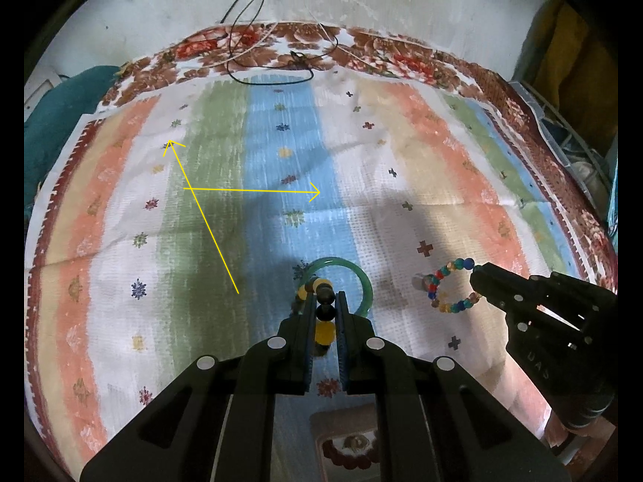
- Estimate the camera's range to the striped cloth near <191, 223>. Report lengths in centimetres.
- 22.8 centimetres
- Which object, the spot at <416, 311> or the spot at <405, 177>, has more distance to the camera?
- the spot at <405, 177>
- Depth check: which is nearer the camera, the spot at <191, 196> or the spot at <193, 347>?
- the spot at <193, 347>
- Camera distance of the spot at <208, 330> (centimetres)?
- 18.3 centimetres
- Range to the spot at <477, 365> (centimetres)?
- 19.5 centimetres
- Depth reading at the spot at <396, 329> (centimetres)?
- 20.9 centimetres
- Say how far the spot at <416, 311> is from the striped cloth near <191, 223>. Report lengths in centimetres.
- 26.6 centimetres
